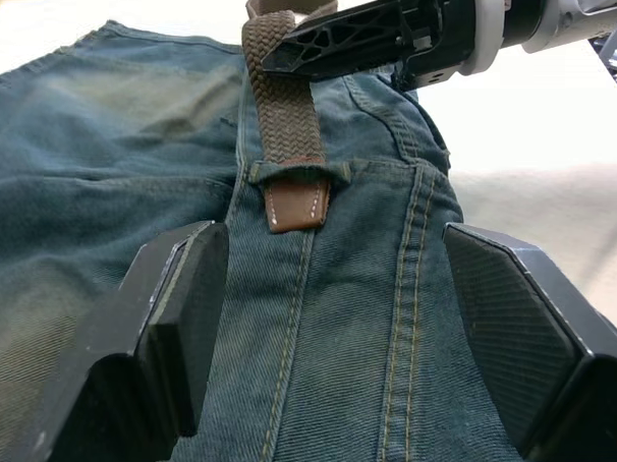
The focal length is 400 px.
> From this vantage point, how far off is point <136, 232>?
I'd estimate 0.207 meters.
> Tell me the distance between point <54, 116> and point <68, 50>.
I'd say 0.152 meters.
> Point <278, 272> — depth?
0.184 meters from the camera.
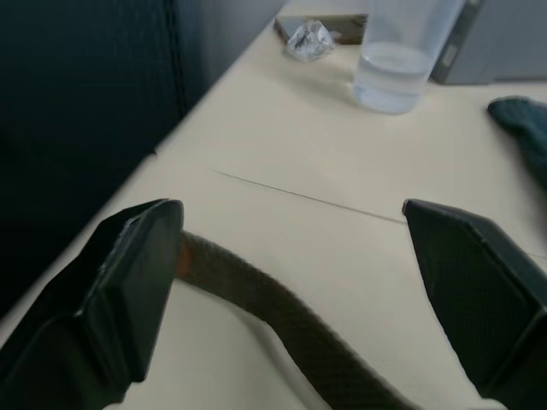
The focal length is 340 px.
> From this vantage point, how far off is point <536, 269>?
I'd estimate 0.060 meters.
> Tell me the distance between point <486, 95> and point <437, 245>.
I'd say 0.342 meters.
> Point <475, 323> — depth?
0.067 meters from the camera.
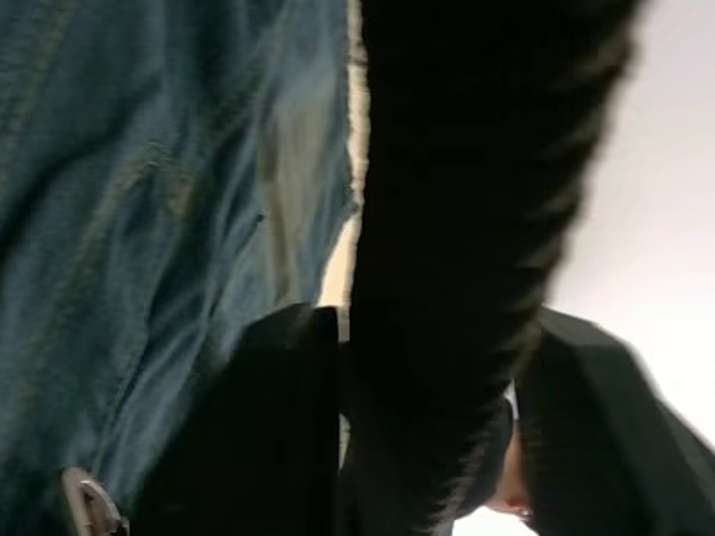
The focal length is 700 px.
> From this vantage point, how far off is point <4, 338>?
I'd estimate 0.164 meters.
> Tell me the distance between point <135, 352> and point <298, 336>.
I'd say 0.154 meters.
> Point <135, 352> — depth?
0.219 meters from the camera.
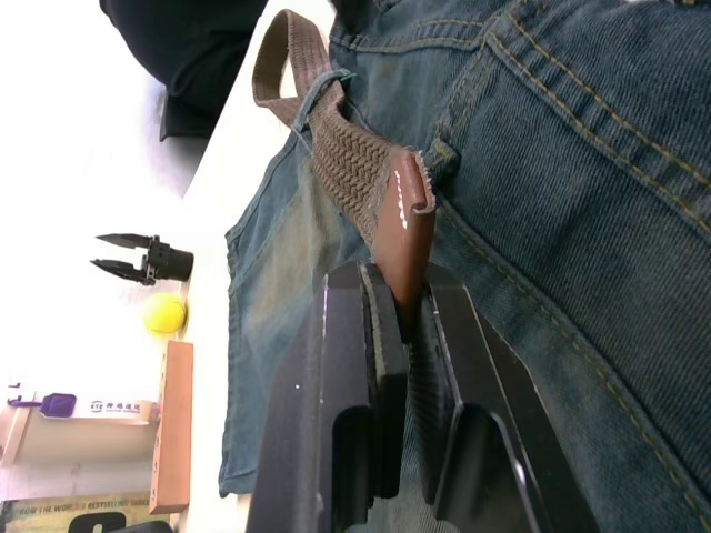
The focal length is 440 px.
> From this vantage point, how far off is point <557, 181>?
I'd estimate 0.117 meters.
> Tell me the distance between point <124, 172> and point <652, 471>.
I'd say 0.924 meters.
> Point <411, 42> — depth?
0.228 meters from the camera.
